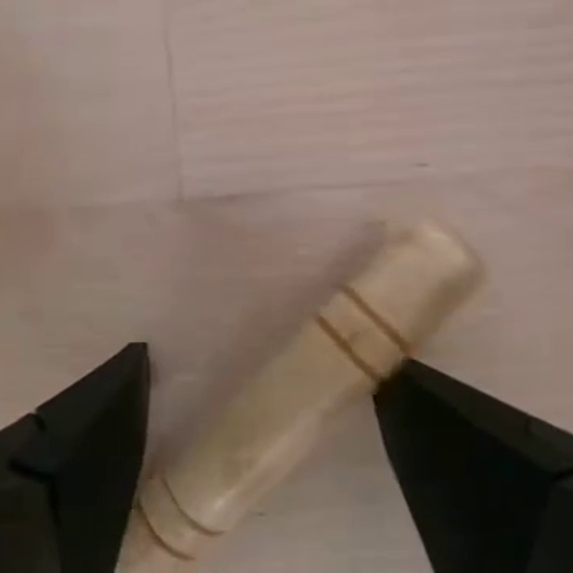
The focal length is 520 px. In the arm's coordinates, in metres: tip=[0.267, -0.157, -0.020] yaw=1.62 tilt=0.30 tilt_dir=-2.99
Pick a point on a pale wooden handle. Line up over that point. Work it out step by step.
Pale wooden handle: at (350, 347)
Going straight down, the gripper lands at: (268, 372)
Offset right in the picture ~ 0.013 m
Offset up in the picture ~ 0.008 m
Picture right, in the arm's axes = (cos(yaw), sin(yaw)) = (cos(1.62), sin(1.62)) = (-0.049, 0.999)
Picture up, in the arm's axes = (-sin(yaw), cos(yaw)) = (-0.999, -0.049)
Move = offset right * picture right + offset up * picture up = 0.013 * (-0.049, 0.999) + 0.008 * (-0.999, -0.049) = (-0.009, 0.013) m
Goal = tip + move = (0.267, -0.157) + (-0.009, 0.013) = (0.258, -0.144) m
Length of the move = sqrt((-0.009)**2 + 0.013**2) = 0.016 m
Already lined up (within 0.02 m)? 0.016 < 0.02, so yes
